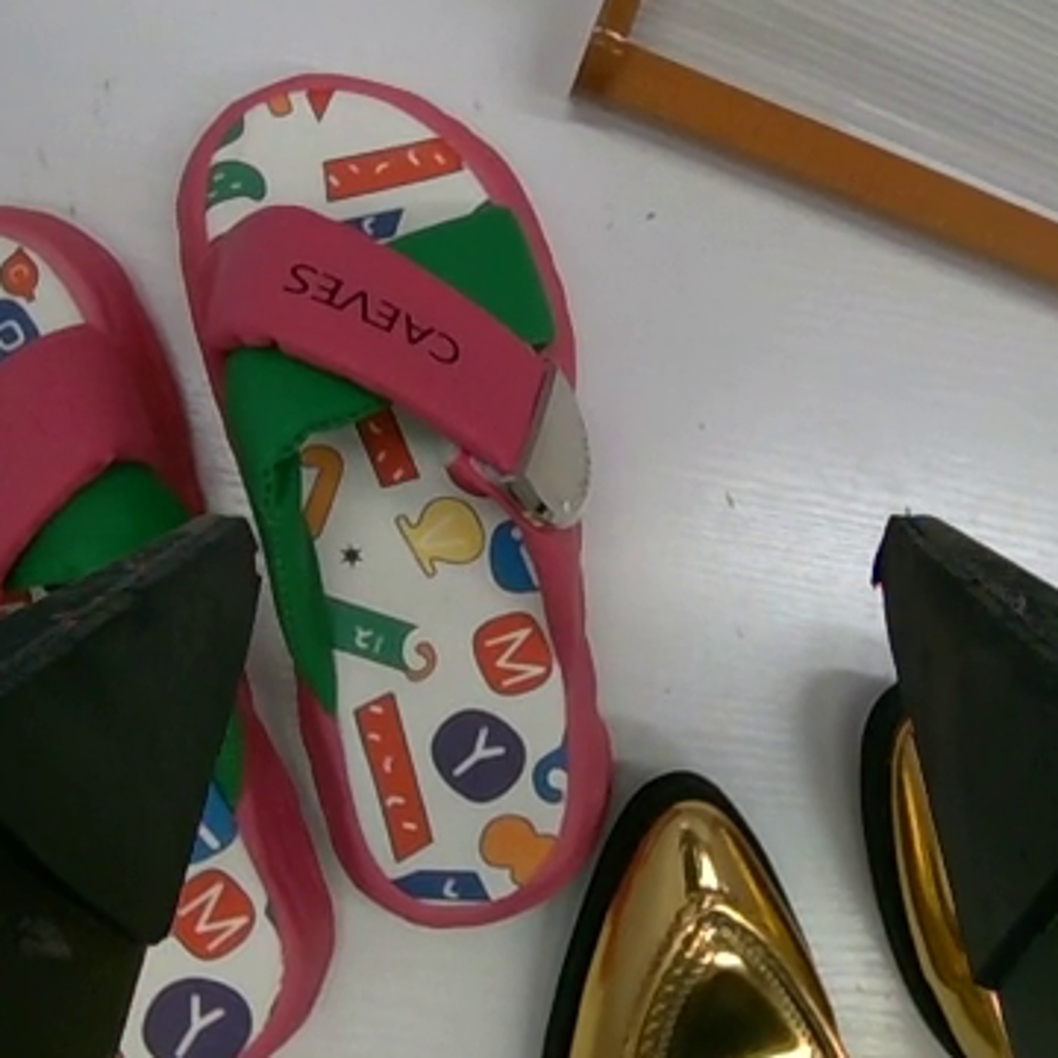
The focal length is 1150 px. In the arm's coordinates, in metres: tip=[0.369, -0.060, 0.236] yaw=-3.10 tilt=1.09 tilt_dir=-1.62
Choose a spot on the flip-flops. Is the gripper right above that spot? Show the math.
Flip-flops: pixel (398, 483)
Spot straight below the gripper: (474, 589)
Gap right in the picture ≈ -0.023 m
Gap up in the picture ≈ 0.031 m
Picture right, in the arm's axes = (cos(yaw), sin(yaw)) = (cos(-3.10), sin(-3.10)) = (-0.999, -0.042)
Picture up, in the arm's axes = (-sin(yaw), cos(yaw)) = (0.042, -0.999)
Move = gap right * picture right + gap up * picture up = -0.023 * (-0.999, -0.042) + 0.031 * (0.042, -0.999) = (0.024, -0.030) m
Goal = tip + move = (0.369, -0.060) + (0.024, -0.030) = (0.393, -0.090) m
Length of the move = sqrt(0.024^2 + (-0.030)^2) = 0.038 m
Lined up (within 0.02 m)? 0.038 >= 0.02, so no
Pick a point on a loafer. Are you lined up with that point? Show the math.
Loafer: pixel (692, 997)
Spot straight below the gripper: (474, 589)
Gap right in the picture ≈ 0.060 m
Gap up in the picture ≈ -0.111 m
Picture right, in the arm's axes = (cos(yaw), sin(yaw)) = (cos(-3.10), sin(-3.10)) = (-0.999, -0.042)
Picture up, in the arm's axes = (-sin(yaw), cos(yaw)) = (0.042, -0.999)
Move = gap right * picture right + gap up * picture up = 0.060 * (-0.999, -0.042) + (-0.111) * (0.042, -0.999) = (-0.065, 0.108) m
Goal = tip + move = (0.369, -0.060) + (-0.065, 0.108) = (0.304, 0.048) m
Length of the move = sqrt((-0.065)^2 + 0.108^2) = 0.126 m
Lined up (within 0.02 m)? 0.126 >= 0.02, so no
